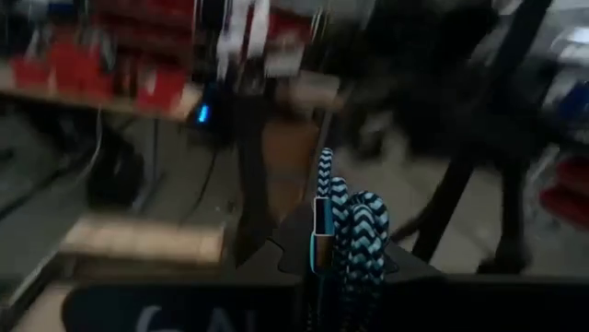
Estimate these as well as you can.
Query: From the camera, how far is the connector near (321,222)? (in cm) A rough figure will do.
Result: around 8 cm
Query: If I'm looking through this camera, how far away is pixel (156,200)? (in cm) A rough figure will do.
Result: around 230 cm
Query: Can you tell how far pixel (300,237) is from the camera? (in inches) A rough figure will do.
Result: around 3 in
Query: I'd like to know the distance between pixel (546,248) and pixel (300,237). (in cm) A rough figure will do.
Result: around 394 cm
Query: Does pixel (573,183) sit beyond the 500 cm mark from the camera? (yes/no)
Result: no
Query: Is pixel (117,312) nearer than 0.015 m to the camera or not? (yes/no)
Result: no
